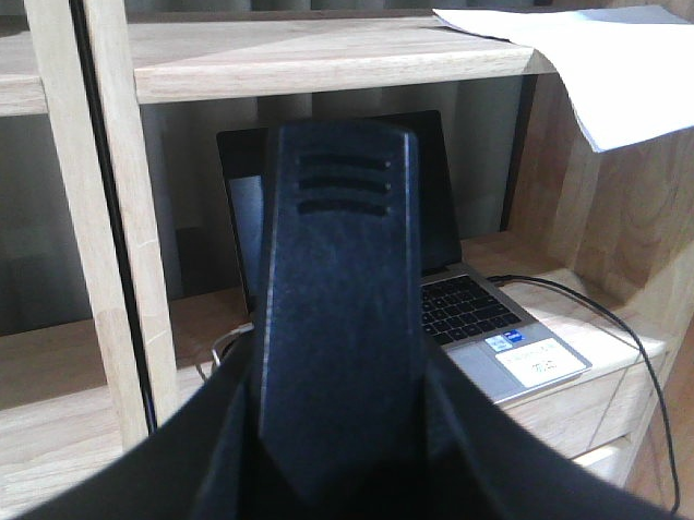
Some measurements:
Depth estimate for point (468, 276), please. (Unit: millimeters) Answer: 716
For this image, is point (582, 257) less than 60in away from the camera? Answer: yes
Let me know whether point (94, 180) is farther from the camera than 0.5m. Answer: no
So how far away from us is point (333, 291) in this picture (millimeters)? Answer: 92
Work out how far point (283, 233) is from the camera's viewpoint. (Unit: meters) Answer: 0.094
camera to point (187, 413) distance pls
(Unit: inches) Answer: 3.1
